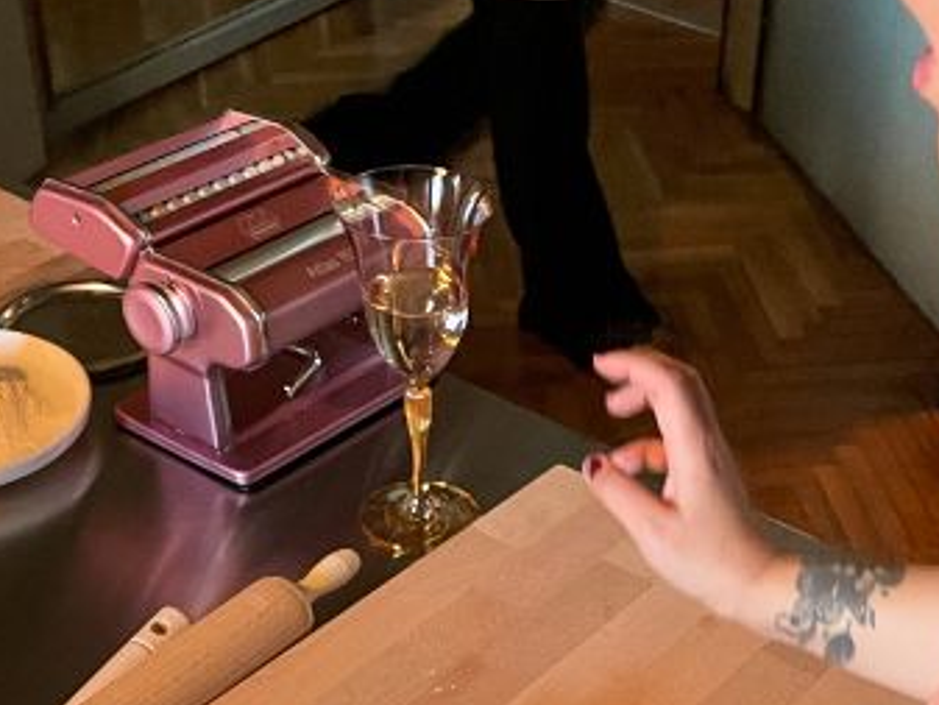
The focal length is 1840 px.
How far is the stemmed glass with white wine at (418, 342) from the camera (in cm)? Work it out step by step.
Opposite edges: (408, 171), (440, 544)
True span ≈ 24.0 cm
Span in the image = √((440 − 408)² + (544 − 171)²) = 374 px
Distance from the camera = focal length × true span / span in the image = 1840 × 24.0 / 374 = 118.1 cm
